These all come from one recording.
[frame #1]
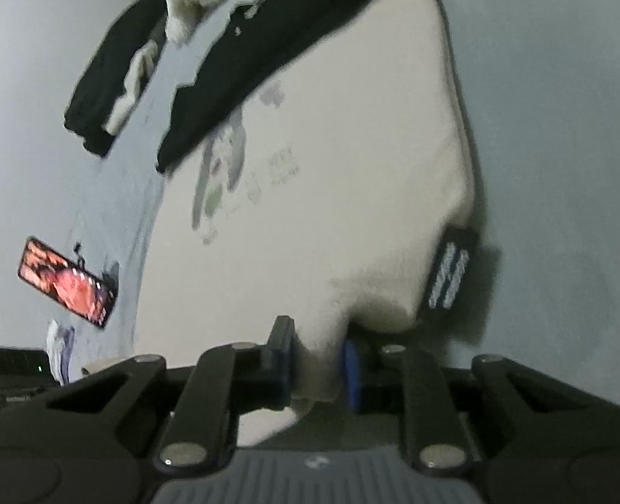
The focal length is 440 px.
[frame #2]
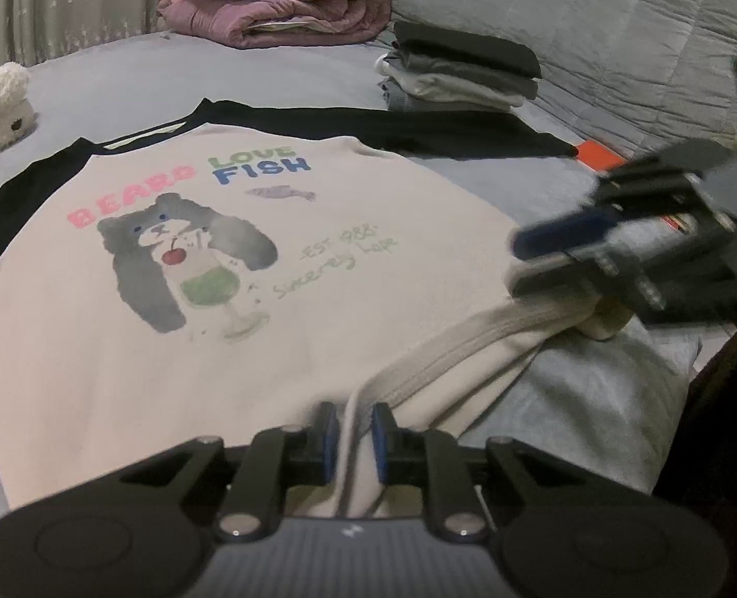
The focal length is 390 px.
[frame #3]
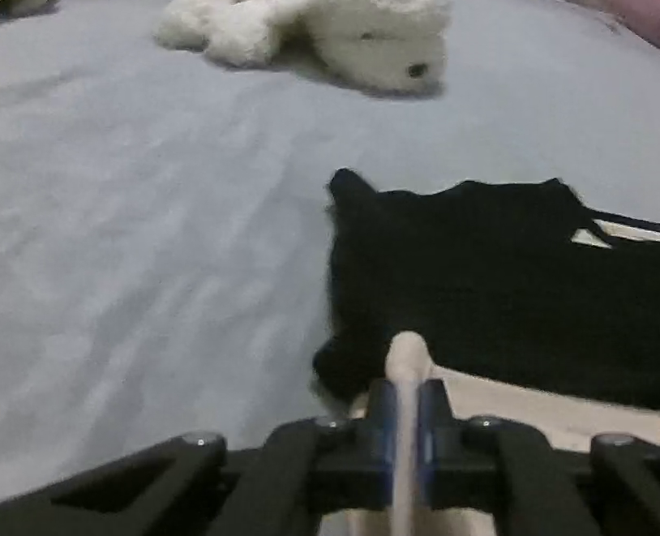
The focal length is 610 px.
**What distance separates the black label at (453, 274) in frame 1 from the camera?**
around 148 mm

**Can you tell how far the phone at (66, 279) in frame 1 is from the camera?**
around 559 mm

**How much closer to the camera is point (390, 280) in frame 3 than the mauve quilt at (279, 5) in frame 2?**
504 mm

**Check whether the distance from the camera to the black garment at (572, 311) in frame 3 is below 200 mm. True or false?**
false

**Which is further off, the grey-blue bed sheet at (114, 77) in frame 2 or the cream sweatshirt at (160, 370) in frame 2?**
the grey-blue bed sheet

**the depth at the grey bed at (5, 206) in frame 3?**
around 270 mm

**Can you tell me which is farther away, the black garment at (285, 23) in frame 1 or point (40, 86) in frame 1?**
point (40, 86) in frame 1

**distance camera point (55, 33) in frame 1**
around 1834 mm

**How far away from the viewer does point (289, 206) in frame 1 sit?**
around 261 mm

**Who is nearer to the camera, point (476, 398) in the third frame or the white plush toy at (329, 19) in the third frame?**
point (476, 398) in the third frame

